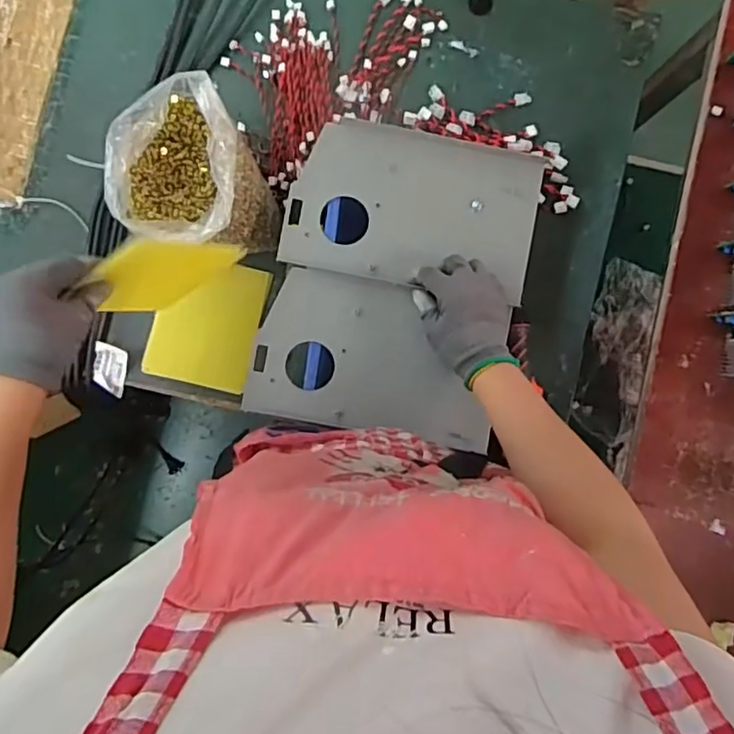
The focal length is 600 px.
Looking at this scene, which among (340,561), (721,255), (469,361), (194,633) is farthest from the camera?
(721,255)

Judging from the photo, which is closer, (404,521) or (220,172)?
(404,521)

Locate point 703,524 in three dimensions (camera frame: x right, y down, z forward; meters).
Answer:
(0.392, 0.183, 0.703)

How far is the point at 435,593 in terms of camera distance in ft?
0.95

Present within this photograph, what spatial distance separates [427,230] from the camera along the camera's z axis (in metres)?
0.68

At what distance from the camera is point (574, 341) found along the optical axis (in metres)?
0.77

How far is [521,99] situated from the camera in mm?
764

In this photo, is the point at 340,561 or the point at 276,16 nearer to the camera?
the point at 340,561

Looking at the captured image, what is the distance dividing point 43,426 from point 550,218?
118.3 centimetres

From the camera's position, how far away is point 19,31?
74.0cm

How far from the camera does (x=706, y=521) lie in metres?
0.70

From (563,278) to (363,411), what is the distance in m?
0.32

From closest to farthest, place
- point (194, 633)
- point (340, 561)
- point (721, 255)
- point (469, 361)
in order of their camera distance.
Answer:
point (194, 633)
point (340, 561)
point (469, 361)
point (721, 255)

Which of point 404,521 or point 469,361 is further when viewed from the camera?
point 469,361

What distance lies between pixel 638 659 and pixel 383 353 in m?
0.43

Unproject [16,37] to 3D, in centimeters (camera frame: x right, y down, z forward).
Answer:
(-43.0, -40.4, 74.0)

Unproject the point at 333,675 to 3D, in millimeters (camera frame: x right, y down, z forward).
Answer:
(-14, 131, 256)

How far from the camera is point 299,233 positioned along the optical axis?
0.67 metres

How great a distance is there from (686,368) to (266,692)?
633mm

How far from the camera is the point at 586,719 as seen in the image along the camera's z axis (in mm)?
250

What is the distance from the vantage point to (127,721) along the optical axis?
0.23m

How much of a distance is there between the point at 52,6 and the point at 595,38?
0.68 meters

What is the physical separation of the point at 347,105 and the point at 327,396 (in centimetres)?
36.7
